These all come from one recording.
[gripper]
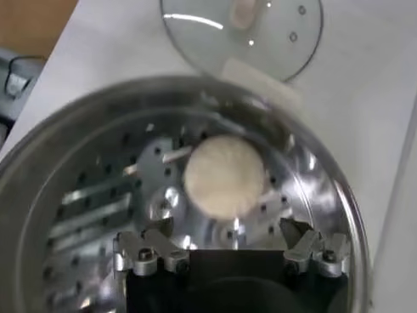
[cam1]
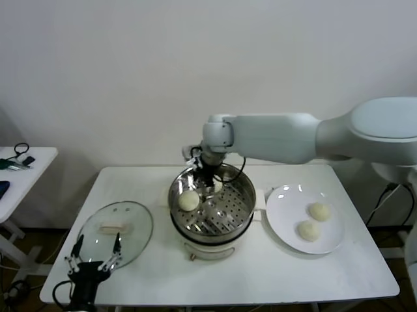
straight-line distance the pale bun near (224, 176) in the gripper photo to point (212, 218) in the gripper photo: 58 mm
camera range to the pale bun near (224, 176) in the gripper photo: 238 mm
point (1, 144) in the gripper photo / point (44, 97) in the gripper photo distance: 589 mm
